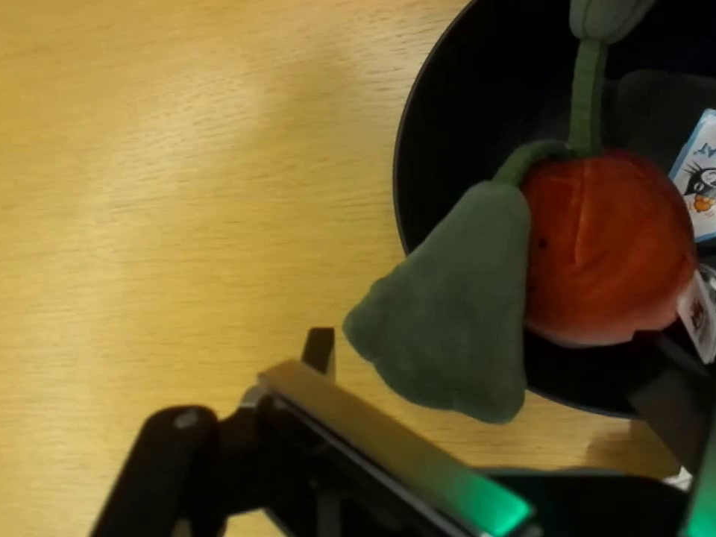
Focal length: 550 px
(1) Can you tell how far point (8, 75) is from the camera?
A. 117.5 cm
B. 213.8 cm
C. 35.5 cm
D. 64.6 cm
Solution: C
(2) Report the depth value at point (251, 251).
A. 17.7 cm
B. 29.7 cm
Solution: B
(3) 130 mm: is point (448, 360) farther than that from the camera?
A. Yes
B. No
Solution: A
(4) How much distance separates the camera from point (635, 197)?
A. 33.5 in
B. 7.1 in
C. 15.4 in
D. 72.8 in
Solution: B
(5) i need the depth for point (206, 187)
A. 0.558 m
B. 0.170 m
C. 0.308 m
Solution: C
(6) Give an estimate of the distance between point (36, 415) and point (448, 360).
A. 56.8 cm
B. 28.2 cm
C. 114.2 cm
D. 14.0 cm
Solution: B
